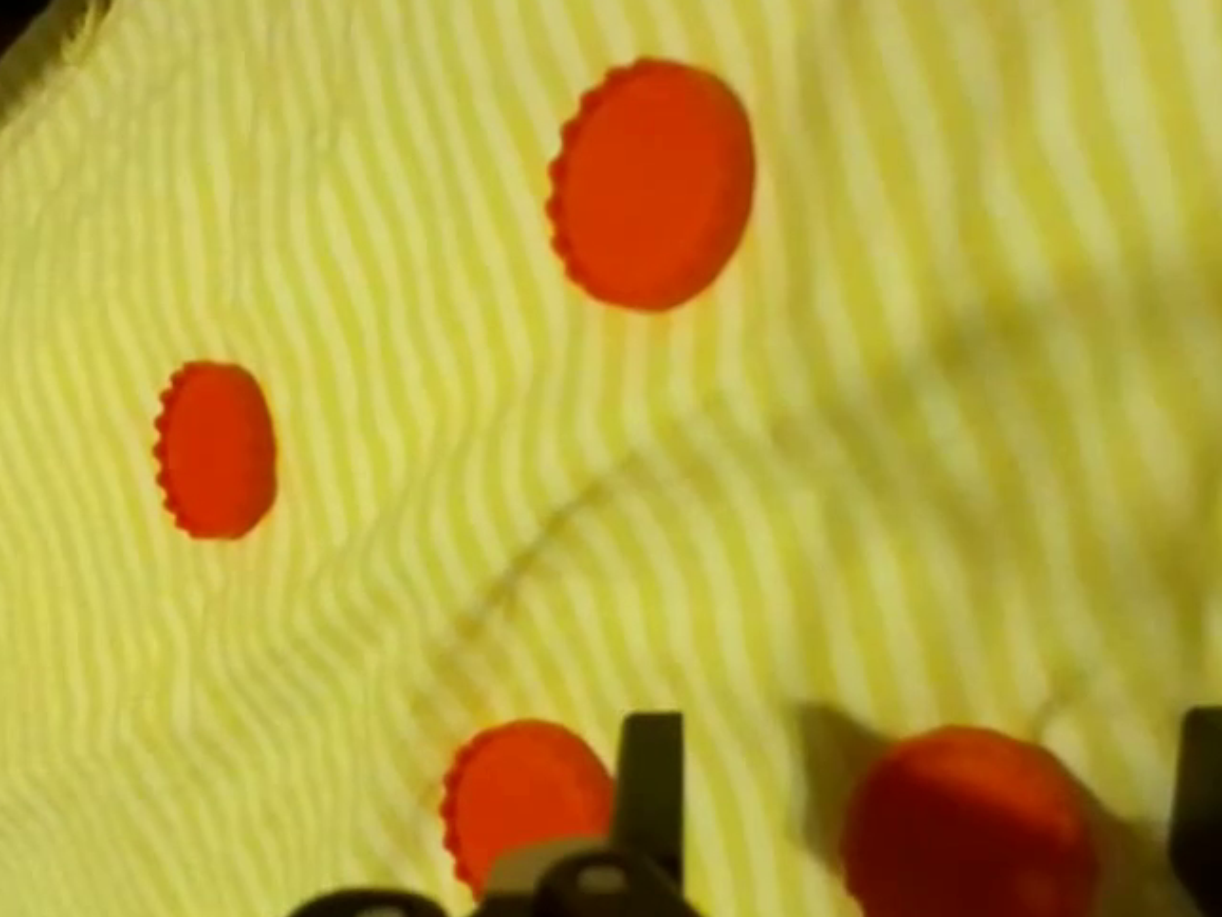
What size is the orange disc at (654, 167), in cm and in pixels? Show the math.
Actual span ≈ 3.2 cm
Opposite edges: (624, 307), (678, 64)
Span in the image = √((678 − 624)² + (307 − 64)²) = 249 px
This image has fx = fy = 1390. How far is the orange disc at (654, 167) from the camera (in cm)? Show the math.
Distance = focal length × actual span ÷ span in the image = 1390 × 3.2 ÷ 249 = 17.9 cm
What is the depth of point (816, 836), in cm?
18.2
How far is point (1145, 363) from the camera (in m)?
0.151
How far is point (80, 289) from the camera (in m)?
0.279
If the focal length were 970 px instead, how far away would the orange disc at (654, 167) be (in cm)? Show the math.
Distance = focal length × actual span ÷ span in the image = 970 × 3.2 ÷ 249 = 12.5 cm
